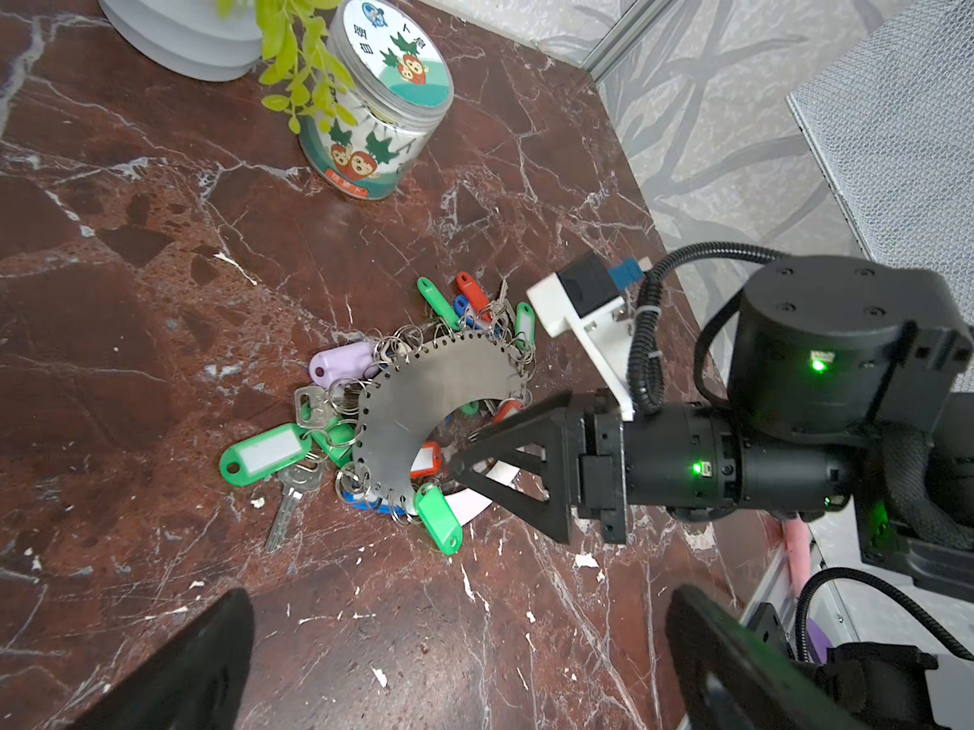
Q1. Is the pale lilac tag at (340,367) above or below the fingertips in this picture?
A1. above

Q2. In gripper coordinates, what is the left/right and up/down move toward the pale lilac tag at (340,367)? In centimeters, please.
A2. 7.4 centimeters left, 3.1 centimeters down

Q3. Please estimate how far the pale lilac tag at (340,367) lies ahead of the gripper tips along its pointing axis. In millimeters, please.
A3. approximately 183 millimeters

